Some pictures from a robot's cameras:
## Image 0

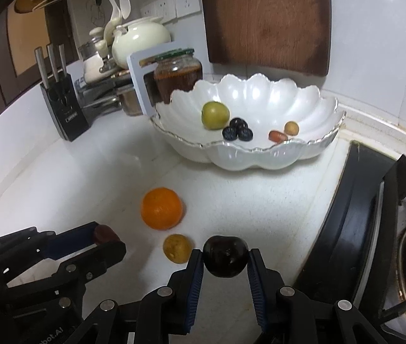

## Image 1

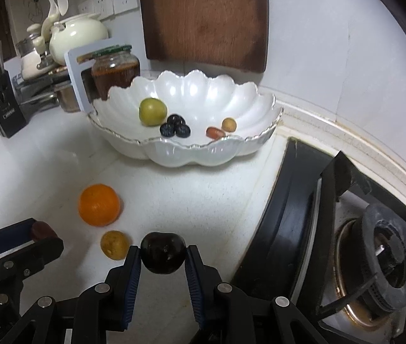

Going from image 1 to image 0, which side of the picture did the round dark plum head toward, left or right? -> right
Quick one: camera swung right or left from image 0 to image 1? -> right
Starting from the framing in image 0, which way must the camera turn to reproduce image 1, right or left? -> right
